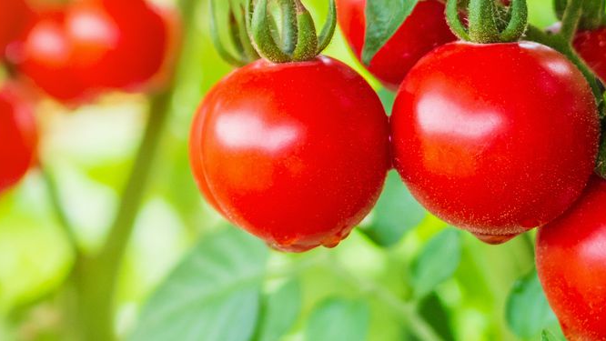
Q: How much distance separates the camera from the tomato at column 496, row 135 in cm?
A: 35.7 cm.
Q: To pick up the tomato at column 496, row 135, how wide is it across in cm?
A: 4.3 cm.
